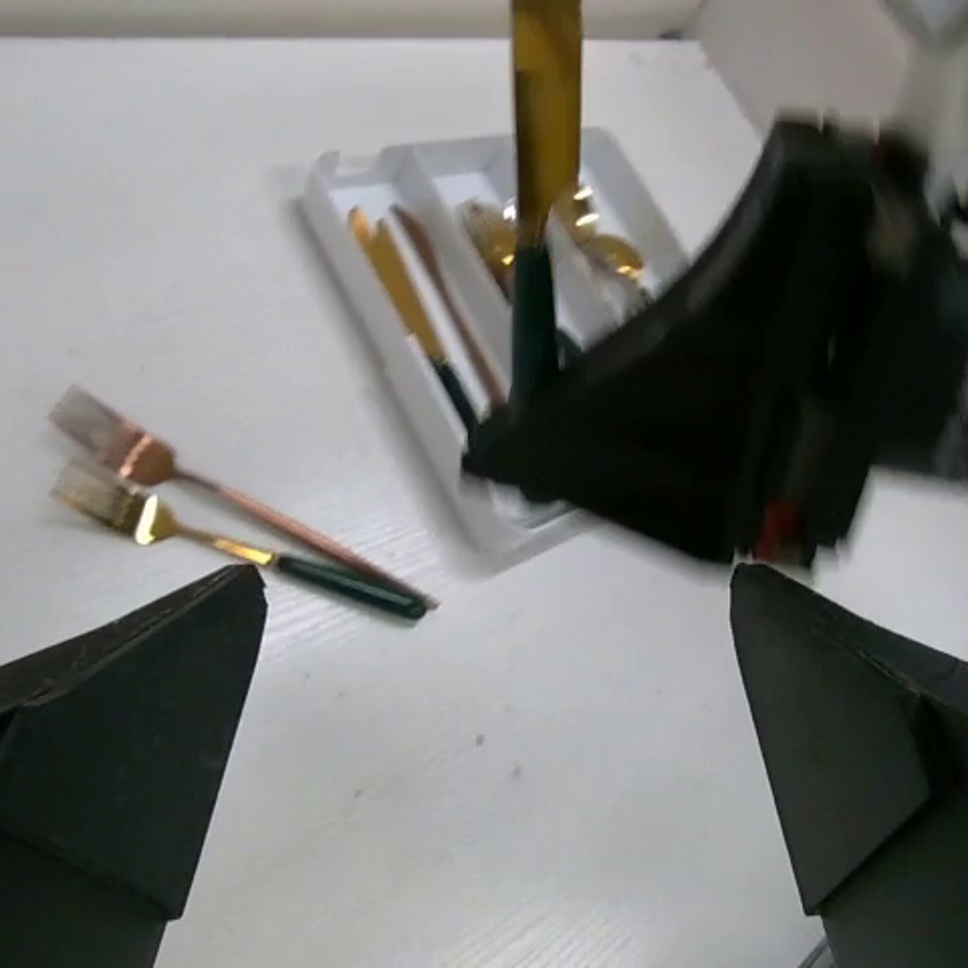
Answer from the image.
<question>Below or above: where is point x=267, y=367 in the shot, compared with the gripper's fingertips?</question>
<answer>above</answer>
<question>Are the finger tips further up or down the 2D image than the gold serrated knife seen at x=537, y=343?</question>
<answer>down</answer>
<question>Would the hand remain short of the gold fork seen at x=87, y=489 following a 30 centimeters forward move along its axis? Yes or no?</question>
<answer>no</answer>
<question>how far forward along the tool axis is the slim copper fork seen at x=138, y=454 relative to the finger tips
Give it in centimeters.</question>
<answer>18.7 centimeters</answer>
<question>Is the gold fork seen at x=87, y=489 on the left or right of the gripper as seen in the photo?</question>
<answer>left</answer>
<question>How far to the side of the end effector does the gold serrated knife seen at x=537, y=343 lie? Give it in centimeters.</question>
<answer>right 1.0 centimeters</answer>
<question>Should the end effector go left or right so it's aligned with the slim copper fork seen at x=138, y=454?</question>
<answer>left</answer>
